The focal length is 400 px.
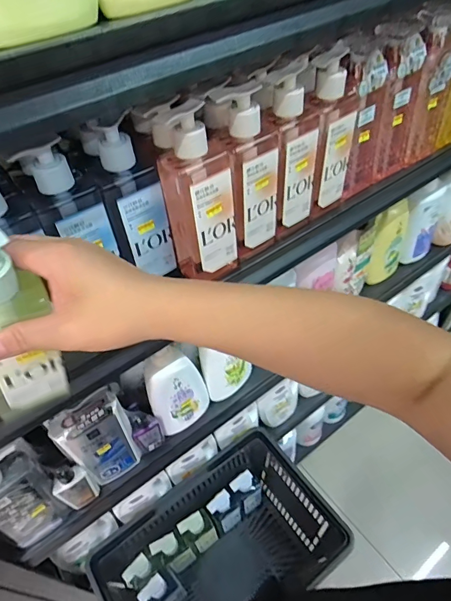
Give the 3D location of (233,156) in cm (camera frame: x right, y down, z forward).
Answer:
(0.9, -15.9, 44.2)

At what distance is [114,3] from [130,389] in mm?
599

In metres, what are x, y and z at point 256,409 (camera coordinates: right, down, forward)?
(0.083, 0.291, 1.069)

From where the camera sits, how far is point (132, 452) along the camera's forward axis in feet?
2.312

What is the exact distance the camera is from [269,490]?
3.568 ft

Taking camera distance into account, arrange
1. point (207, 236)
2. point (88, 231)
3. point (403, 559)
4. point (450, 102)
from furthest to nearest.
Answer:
point (403, 559) > point (450, 102) > point (207, 236) > point (88, 231)

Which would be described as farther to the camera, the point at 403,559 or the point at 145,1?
the point at 403,559

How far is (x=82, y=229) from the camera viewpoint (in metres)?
0.432

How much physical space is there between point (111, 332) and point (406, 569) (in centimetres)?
145.2

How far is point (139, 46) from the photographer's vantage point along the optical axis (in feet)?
0.987

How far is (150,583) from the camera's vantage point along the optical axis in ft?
2.696

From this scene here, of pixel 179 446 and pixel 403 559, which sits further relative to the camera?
pixel 403 559

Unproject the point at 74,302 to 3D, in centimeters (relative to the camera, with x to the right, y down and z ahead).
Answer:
(-11.5, 0.2, 30.7)

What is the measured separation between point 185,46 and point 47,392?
338 millimetres

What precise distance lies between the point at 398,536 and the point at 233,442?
0.766m

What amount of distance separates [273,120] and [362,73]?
0.498 feet

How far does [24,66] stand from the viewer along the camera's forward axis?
26.5 centimetres

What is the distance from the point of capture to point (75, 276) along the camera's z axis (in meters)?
0.306

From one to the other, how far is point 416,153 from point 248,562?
39.45 inches

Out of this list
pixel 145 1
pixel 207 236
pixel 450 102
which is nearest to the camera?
pixel 145 1

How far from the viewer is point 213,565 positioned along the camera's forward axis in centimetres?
100.3

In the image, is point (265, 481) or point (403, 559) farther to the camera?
point (403, 559)

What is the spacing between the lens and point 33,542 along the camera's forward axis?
2.142 ft
